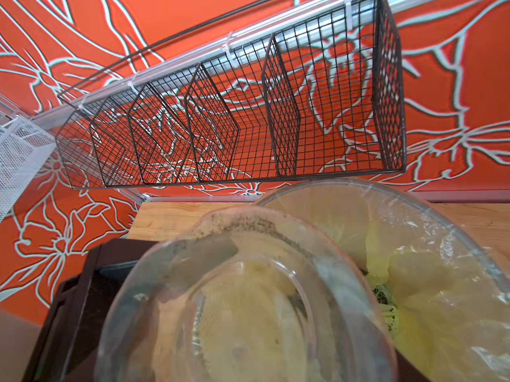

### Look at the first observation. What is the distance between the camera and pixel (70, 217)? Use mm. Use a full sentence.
The camera sees pixel (70, 217) at a depth of 664 millimetres.

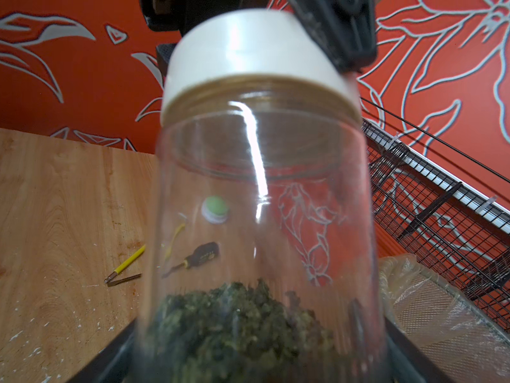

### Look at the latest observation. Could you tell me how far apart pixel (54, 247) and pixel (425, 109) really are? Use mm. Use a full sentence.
The distance separating pixel (54, 247) and pixel (425, 109) is roughly 749 millimetres.

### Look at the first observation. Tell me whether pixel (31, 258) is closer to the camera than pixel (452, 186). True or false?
false

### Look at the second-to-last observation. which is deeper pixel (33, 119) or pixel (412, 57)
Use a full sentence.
Comparing pixel (412, 57) and pixel (33, 119), the more distant object is pixel (33, 119).

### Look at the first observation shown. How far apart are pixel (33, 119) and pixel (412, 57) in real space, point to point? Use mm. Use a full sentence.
The distance from pixel (33, 119) to pixel (412, 57) is 805 millimetres.

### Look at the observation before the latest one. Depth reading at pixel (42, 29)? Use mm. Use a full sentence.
Along the camera's viewing axis, pixel (42, 29) is 331 millimetres out.

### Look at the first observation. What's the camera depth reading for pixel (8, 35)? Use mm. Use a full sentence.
In camera coordinates, pixel (8, 35) has a depth of 353 millimetres.

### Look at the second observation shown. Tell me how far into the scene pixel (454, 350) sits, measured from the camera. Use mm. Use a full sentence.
The distance from the camera to pixel (454, 350) is 285 millimetres.

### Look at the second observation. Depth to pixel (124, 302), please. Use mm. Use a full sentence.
The distance between the lens and pixel (124, 302) is 347 millimetres.

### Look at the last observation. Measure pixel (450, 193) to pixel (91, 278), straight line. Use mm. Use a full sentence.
The direct distance between pixel (450, 193) and pixel (91, 278) works out to 646 millimetres.

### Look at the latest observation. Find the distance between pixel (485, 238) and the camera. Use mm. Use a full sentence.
The camera sees pixel (485, 238) at a depth of 379 millimetres.

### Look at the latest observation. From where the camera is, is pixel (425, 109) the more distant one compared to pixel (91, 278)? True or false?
true

